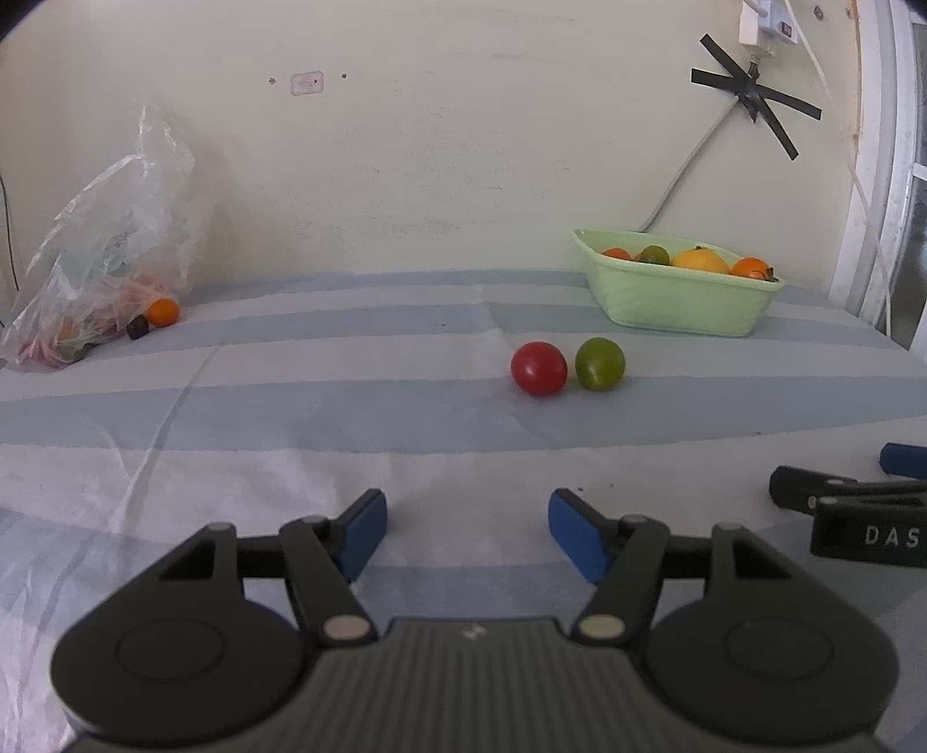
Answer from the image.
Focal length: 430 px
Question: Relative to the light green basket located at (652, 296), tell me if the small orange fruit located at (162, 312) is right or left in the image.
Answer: Left

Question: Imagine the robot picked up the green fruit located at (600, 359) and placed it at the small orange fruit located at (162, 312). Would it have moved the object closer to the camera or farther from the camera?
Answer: Farther

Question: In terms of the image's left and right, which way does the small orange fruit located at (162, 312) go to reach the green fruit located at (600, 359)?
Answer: Right

